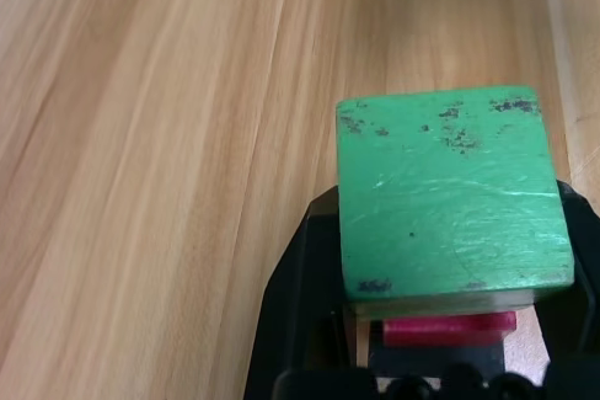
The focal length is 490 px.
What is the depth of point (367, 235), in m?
0.095
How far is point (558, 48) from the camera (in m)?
0.232
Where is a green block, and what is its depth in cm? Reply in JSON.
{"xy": [453, 228], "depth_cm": 9.4}
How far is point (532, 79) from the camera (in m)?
0.225
